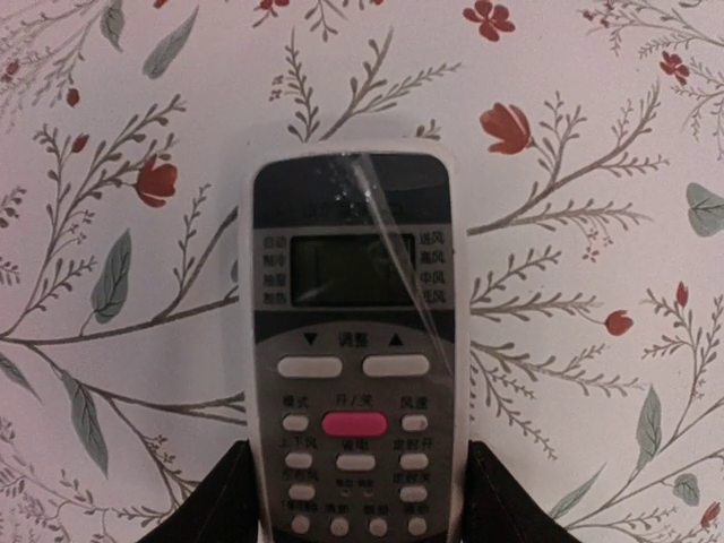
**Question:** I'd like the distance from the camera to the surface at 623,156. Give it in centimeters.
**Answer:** Approx. 10 centimeters.

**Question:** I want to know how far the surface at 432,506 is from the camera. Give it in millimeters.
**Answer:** Approx. 79 millimeters.

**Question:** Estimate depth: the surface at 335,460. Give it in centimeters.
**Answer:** Approx. 8 centimeters.

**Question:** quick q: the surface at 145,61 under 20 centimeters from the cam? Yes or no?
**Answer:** Yes.

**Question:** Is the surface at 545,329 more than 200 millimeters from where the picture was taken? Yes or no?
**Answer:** No.

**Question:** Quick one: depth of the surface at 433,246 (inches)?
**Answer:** Approx. 3 inches.

